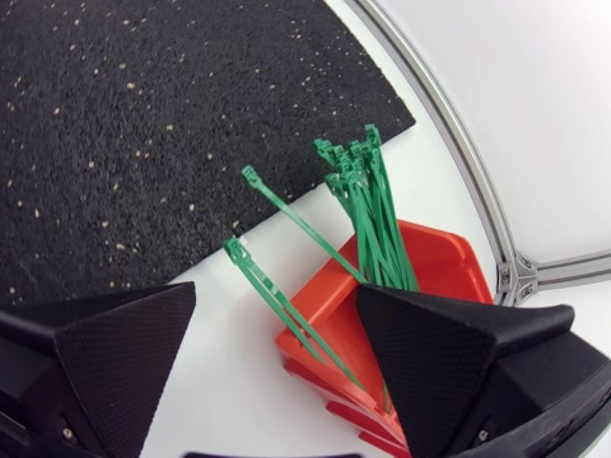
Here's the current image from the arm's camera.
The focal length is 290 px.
how about point (289, 186), is it farther than 40 centimetres from the camera
(Y/N) N.
How far is point (111, 113) from me, looking through this camera? (Unit: cm) Roughly is fine. Write numbers in words. Nineteen centimetres.
Tell me if point (399, 325) is beyond 5.3 centimetres from the camera. (Y/N) Y.
What distance separates point (82, 260) from the camera? (Unit: cm) Roughly is fine. Write numbers in words. Sixteen centimetres.
Who's closer to the camera, point (295, 414) or point (518, 220)? Point (295, 414).
